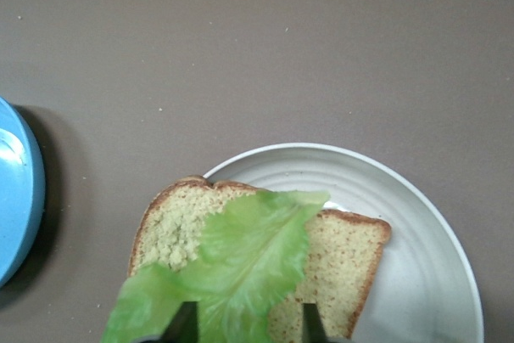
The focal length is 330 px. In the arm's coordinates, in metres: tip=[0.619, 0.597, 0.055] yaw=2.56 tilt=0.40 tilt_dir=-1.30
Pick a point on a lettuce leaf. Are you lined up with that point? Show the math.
Lettuce leaf: pixel (248, 263)
Spot straight below the gripper: (253, 318)
Error right in the image ≈ -0.004 m
Error up in the image ≈ 0.027 m
Image right, in the arm's axes = (cos(yaw), sin(yaw)) = (cos(2.56), sin(2.56)) = (-0.836, 0.549)
Image up, in the arm's axes = (-sin(yaw), cos(yaw)) = (-0.549, -0.836)
Move = error right × image right + error up × image up = -0.004 × (-0.836, 0.549) + 0.027 × (-0.549, -0.836) = (-0.011, -0.025) m
Goal = tip + move = (0.619, 0.597) + (-0.011, -0.025) = (0.608, 0.572) m
Length of the move = √((-0.011)² + (-0.025)²) = 0.027 m
Lined up (within 0.02 m)? 0.027 ≥ 0.02, so no
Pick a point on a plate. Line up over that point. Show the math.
Plate: pixel (421, 312)
Spot straight below the gripper: (253, 318)
Error right in the image ≈ 0.085 m
Error up in the image ≈ -0.002 m
Image right, in the arm's axes = (cos(yaw), sin(yaw)) = (cos(2.56), sin(2.56)) = (-0.836, 0.549)
Image up, in the arm's axes = (-sin(yaw), cos(yaw)) = (-0.549, -0.836)
Move = error right × image right + error up × image up = 0.085 × (-0.836, 0.549) + (-0.002) × (-0.549, -0.836) = (-0.070, 0.048) m
Goal = tip + move = (0.619, 0.597) + (-0.070, 0.048) = (0.549, 0.645) m
Length of the move = √((-0.070)² + 0.048²) = 0.085 m
Lined up already (within 0.02 m)? 0.085 ≥ 0.02, so no
